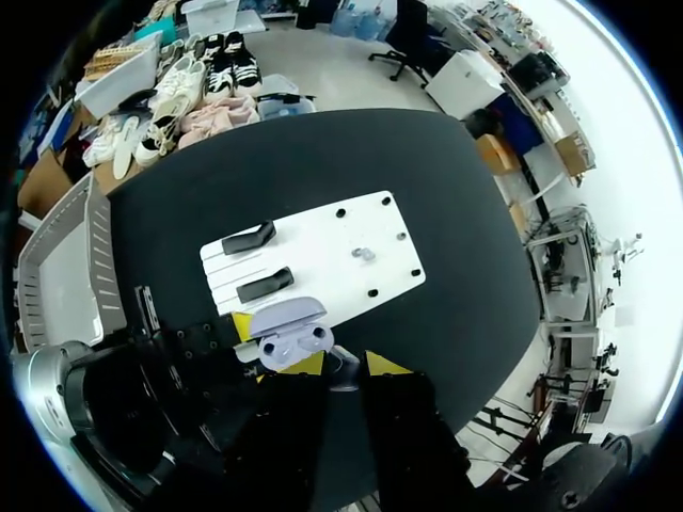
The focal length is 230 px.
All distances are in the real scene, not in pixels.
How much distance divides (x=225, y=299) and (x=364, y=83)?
201.2 centimetres

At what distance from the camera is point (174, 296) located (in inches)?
9.29

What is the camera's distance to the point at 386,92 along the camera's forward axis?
1.48 metres

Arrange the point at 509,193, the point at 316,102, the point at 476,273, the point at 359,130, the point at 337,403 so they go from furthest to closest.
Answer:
1. the point at 509,193
2. the point at 316,102
3. the point at 476,273
4. the point at 359,130
5. the point at 337,403

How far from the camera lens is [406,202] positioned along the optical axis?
14.45 inches

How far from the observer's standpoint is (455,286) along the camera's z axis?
0.38 metres

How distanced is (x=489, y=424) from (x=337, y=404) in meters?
1.18

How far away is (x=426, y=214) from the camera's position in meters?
0.38

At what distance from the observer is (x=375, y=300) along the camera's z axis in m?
0.31

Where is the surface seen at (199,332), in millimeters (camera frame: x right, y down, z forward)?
(-94, 41, 118)

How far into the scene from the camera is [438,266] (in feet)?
1.21

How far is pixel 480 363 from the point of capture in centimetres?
38.0

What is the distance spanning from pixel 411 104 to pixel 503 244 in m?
1.78

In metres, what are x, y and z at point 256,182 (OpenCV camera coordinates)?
(-0.131, -0.124, 0.294)

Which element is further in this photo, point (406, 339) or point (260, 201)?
point (406, 339)

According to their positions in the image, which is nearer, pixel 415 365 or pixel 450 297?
pixel 415 365

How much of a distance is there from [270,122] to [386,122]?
0.23 meters
